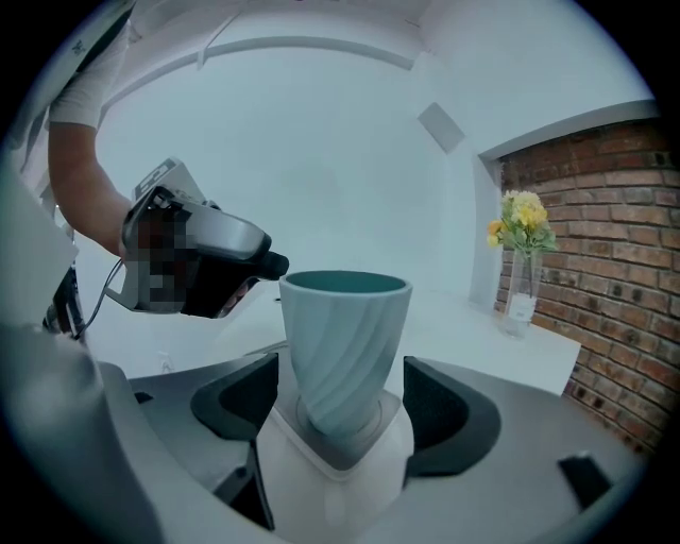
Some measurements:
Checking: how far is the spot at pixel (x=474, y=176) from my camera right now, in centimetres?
49 centimetres.

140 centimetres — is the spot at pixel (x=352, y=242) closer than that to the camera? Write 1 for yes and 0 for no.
1

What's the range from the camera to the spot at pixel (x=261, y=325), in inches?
12 inches.

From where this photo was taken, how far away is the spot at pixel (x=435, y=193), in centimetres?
63 centimetres.

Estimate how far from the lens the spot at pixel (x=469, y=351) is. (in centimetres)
23 centimetres.

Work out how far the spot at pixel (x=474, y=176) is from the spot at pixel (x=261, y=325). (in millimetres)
908 millimetres.

